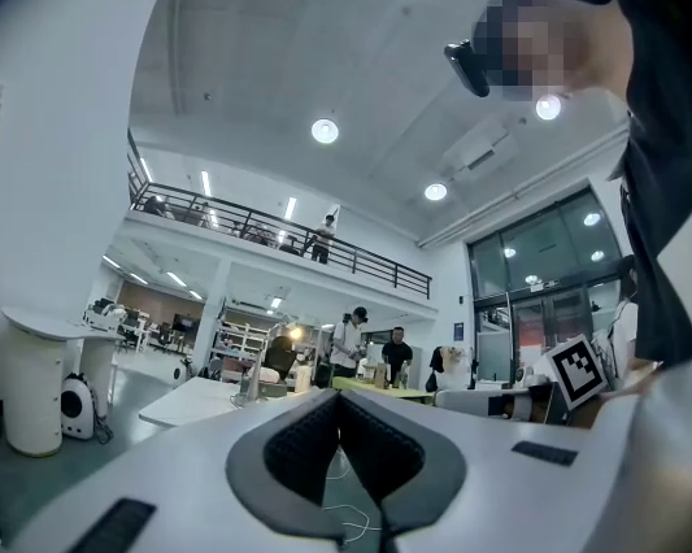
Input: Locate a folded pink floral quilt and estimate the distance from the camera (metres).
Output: not visible
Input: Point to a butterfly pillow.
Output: no butterfly pillow in view
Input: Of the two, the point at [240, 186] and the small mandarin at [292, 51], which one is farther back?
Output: not visible
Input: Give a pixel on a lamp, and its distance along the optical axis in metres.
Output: [256, 382], 0.72 m
